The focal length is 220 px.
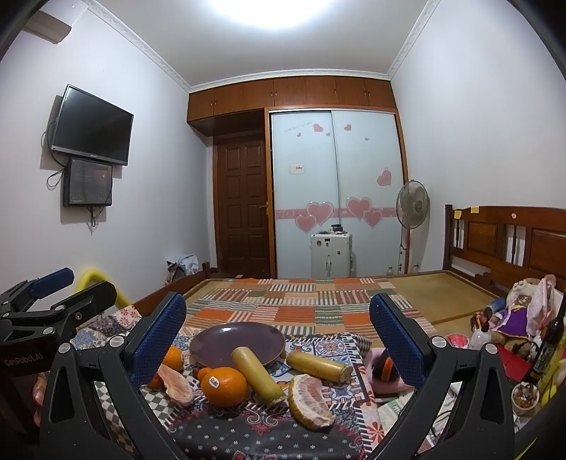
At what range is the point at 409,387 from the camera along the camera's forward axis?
1.253ft

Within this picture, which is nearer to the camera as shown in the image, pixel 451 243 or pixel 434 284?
pixel 434 284

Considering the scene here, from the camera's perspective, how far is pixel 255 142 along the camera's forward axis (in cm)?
286.5

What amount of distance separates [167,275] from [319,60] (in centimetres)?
284.0

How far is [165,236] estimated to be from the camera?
6.597ft

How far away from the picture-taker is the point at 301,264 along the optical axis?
233.2cm

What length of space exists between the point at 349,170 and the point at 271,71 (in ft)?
4.97

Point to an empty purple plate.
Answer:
[236,342]

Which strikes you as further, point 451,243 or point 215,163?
point 215,163

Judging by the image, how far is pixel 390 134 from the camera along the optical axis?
2.06 meters

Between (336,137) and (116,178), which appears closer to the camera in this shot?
(116,178)

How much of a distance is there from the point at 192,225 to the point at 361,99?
2.55 m

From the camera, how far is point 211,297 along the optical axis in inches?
48.17

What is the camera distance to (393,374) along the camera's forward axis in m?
0.39

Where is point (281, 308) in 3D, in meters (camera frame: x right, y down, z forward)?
(0.026, 0.366, 1.044)

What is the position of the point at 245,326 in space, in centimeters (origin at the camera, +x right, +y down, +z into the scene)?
(-7.3, 21.7, 48.4)

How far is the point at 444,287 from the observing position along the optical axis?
103.6 centimetres

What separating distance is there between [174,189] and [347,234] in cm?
184.1
